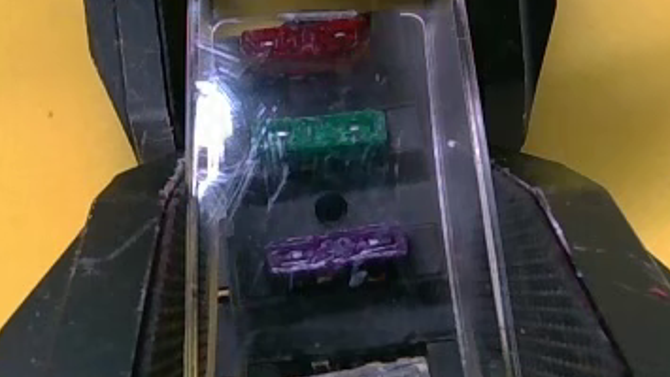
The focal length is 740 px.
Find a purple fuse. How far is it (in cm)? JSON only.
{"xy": [321, 257], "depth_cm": 9.7}
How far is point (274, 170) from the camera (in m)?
0.10
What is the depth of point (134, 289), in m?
0.07
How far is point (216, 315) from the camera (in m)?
0.10
